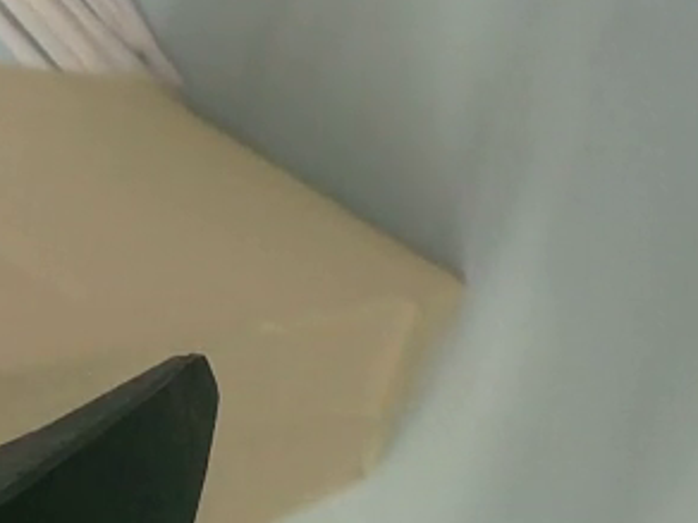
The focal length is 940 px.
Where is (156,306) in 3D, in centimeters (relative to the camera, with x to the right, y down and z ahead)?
(-4.9, 1.2, 25.3)

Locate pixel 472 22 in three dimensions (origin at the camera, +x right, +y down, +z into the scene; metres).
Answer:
(0.055, -0.107, 0.416)

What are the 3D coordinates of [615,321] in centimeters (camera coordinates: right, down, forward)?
(11.3, 2.5, 38.5)

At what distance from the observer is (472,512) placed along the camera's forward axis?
1.369ft

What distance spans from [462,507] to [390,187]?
150 millimetres

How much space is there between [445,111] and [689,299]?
0.14 meters

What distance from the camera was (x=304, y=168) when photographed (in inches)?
18.04

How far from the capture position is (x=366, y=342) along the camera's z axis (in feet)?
1.13

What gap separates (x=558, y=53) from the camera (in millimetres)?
397

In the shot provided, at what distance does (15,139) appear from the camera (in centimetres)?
33.0

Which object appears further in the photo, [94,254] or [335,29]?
[335,29]

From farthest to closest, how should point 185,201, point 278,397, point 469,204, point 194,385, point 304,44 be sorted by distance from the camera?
point 304,44 → point 469,204 → point 185,201 → point 278,397 → point 194,385

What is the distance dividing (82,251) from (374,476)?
21.9cm

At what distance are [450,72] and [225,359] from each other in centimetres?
20.8

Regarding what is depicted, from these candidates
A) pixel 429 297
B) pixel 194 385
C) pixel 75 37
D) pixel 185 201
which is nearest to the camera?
pixel 194 385

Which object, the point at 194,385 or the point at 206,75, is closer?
the point at 194,385

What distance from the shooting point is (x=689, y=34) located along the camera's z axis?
0.37 metres

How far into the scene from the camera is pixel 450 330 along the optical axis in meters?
0.42

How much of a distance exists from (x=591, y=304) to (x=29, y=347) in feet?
0.82

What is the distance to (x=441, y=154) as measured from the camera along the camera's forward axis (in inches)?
16.69

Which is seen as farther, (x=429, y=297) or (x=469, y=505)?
(x=469, y=505)

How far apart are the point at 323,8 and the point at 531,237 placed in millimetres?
152

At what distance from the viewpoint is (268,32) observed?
468 millimetres
